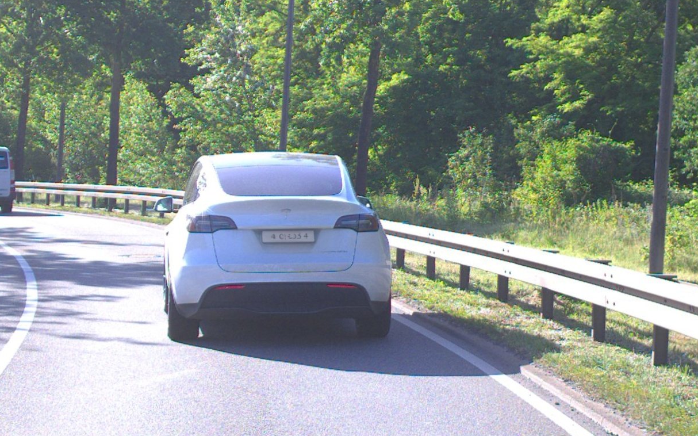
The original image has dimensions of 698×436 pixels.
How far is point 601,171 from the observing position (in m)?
49.4

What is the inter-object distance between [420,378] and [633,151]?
36.0m

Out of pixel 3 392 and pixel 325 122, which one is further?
pixel 325 122

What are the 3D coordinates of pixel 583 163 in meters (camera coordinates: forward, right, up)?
(48.07, 5.75, 1.33)

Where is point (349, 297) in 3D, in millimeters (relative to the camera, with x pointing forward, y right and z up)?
(15864, 3, -638)

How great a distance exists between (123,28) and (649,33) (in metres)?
15.3

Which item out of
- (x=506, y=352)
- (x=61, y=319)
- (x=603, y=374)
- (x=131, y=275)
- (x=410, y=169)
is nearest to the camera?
(x=603, y=374)

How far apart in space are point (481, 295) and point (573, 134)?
1388 inches

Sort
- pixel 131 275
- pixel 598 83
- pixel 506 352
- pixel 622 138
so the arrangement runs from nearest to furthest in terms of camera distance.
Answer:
pixel 506 352, pixel 131 275, pixel 622 138, pixel 598 83

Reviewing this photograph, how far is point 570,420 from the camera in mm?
11688

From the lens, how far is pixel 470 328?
57.1 feet

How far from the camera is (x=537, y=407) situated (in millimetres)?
12236

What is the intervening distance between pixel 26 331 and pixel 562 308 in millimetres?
4880

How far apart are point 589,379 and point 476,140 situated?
2051 inches

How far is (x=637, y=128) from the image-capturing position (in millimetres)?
56557

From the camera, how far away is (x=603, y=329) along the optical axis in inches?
671

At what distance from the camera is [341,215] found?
15.9 meters

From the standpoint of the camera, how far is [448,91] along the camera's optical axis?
62.0m

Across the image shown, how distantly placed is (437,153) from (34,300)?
39.9 meters

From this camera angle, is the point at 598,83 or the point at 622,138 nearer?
the point at 622,138

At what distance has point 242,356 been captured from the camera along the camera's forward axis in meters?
15.5

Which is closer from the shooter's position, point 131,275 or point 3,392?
point 3,392

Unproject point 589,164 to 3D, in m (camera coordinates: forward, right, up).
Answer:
(48.01, 5.86, 1.29)
